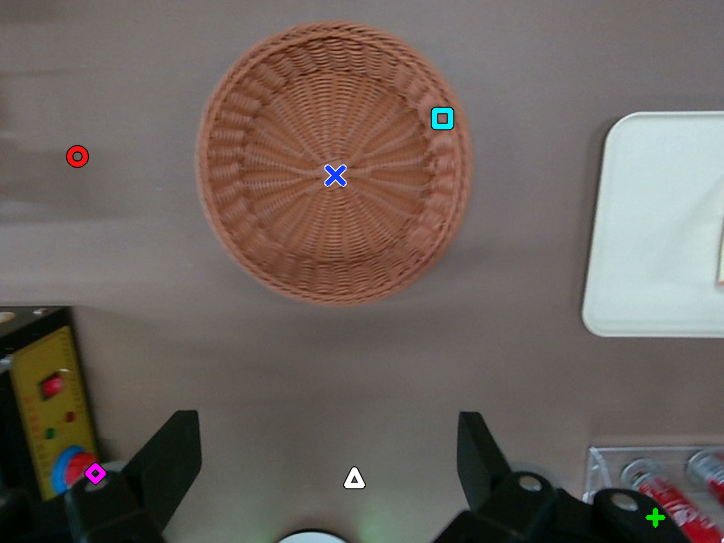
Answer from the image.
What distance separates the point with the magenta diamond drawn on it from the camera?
4 in
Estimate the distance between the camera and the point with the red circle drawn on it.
21 in
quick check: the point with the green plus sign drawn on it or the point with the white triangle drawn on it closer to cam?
The point with the green plus sign drawn on it
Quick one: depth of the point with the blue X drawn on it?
20 in
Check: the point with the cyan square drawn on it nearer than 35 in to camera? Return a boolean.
True
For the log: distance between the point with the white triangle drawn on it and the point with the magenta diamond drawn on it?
23 in
